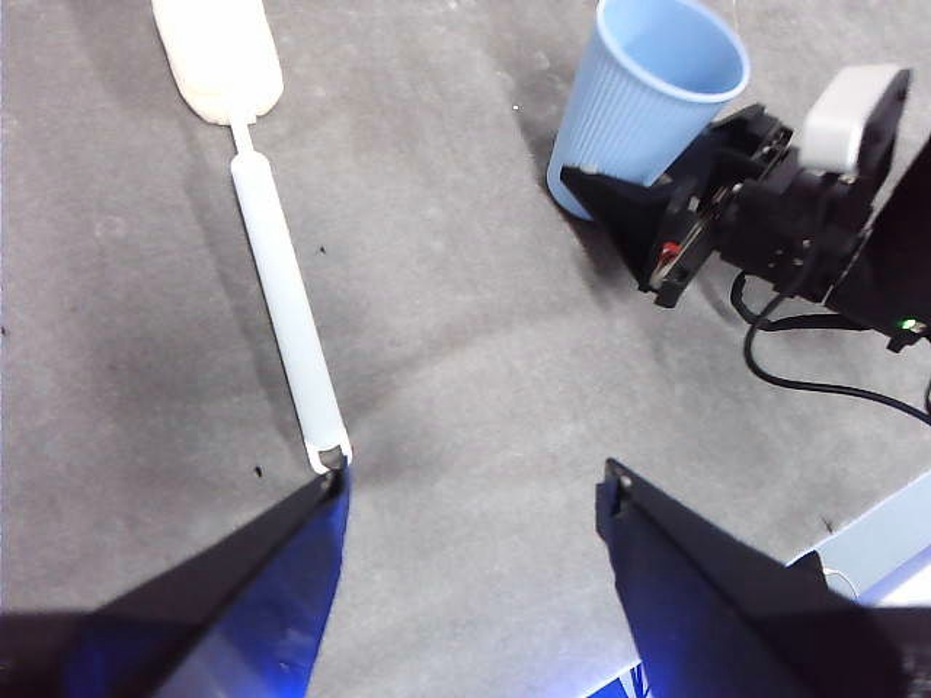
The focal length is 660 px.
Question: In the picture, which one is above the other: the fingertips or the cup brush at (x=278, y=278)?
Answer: the cup brush at (x=278, y=278)

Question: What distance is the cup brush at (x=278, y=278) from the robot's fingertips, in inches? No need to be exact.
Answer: 9in

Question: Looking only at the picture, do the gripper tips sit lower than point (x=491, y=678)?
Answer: no

